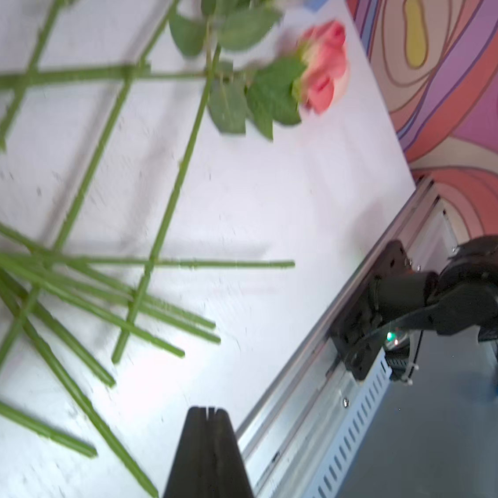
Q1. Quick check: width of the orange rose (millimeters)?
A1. 42

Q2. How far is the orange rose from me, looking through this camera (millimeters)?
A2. 299

